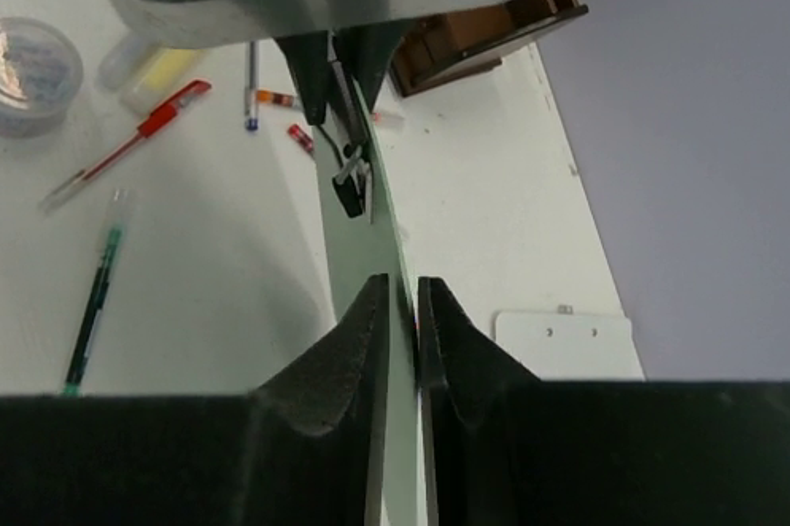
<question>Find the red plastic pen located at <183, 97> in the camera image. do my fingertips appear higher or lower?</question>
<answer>lower</answer>
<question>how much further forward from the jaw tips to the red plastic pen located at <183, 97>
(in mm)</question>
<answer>280mm</answer>
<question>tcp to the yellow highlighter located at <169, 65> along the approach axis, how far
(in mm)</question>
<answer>292mm</answer>
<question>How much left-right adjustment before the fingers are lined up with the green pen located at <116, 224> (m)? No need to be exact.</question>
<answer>left: 0.19m</answer>
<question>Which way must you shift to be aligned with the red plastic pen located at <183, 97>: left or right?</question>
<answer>left</answer>
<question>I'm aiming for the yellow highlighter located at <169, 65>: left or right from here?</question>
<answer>left</answer>
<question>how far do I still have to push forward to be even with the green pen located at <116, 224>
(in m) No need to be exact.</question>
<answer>0.18m</answer>
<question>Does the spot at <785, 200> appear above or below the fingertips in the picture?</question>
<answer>above</answer>
